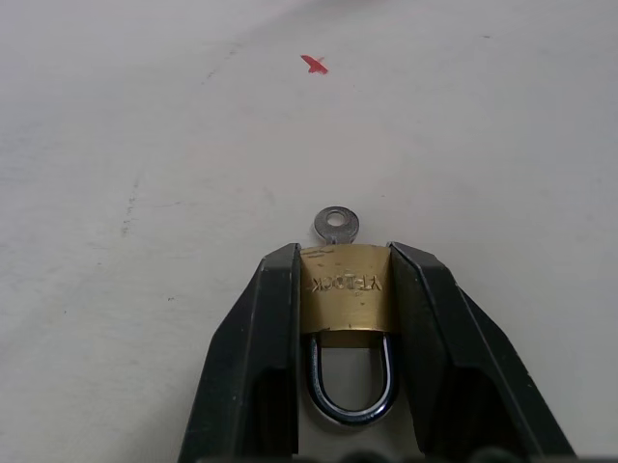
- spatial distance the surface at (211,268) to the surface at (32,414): 5 centimeters
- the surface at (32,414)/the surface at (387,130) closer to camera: The surface at (32,414)
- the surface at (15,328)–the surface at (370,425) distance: 9 centimeters
